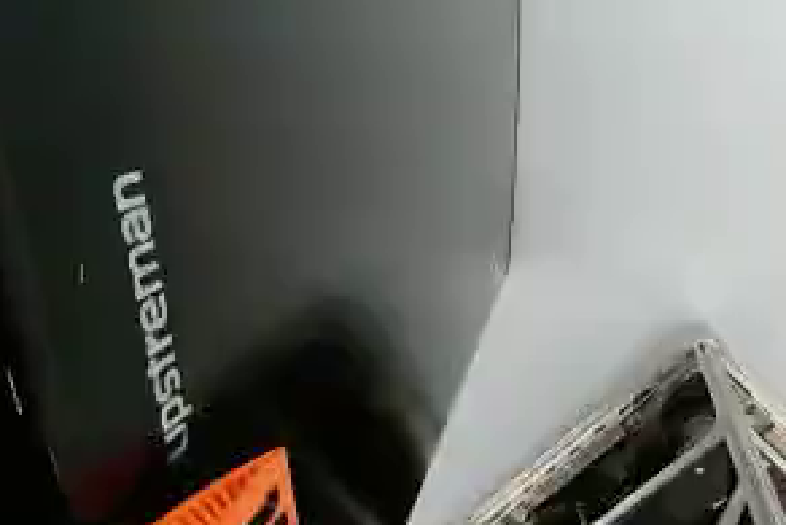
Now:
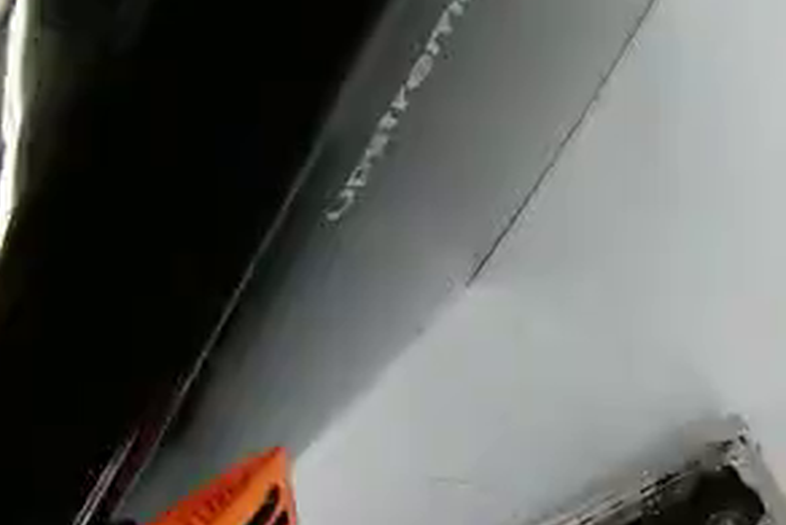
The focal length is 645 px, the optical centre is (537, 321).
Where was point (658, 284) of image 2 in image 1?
[593, 209]
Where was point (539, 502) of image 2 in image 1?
[534, 437]
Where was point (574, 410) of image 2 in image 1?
[544, 347]
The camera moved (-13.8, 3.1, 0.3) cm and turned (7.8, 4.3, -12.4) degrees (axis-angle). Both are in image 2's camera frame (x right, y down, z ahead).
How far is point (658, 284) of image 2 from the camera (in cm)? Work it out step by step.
In image 1: (593, 209)
Lens distortion: small
Without the rotation = (593, 209) rotated by (-7.8, -4.3, 12.4) degrees = (557, 307)
Shift in x = 557 - 658 = -101 px
Pixels from centre = 557 - 537 = 20 px
Depth = (focal length × move right - pixels from centre × move ahead) / shift = (645 × (-13.8) - 20 × 0.3) / (-101) = (-8901 - 6) / (-101) = -8907 / (-101) = 88.2 cm
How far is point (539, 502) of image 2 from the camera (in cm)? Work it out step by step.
In image 1: (534, 437)
Lens distortion: small
Without the rotation = (534, 437) rotated by (-7.8, -4.3, 12.4) degrees = (449, 522)
Shift in x = 449 - 539 = -90 px
Pixels from centre = 449 - 537 = -88 px
Depth = (focal length × move right - pixels from centre × move ahead) / shift = (645 × (-13.8) - (-88) × 0.3) / (-90) = (-8901 - (-26.4)) / (-90) = -8874.6 / (-90) = 98.6 cm
